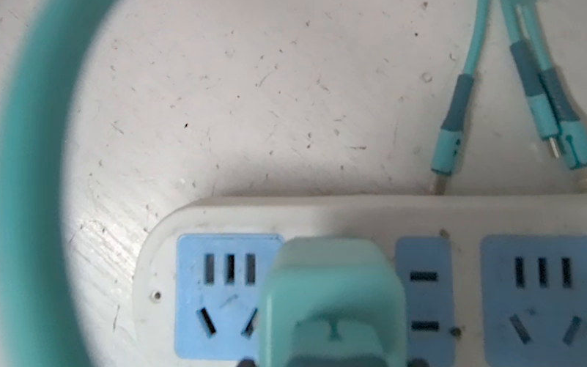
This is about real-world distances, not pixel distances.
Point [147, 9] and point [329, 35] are 71 mm apart.
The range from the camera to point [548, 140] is 161 mm.
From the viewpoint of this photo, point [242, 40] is 181 mm away.
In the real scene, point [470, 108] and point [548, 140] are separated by 27 mm, point to point.
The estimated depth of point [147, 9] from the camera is 188 mm.
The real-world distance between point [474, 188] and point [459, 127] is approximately 21 mm.
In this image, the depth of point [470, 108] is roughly 167 mm.
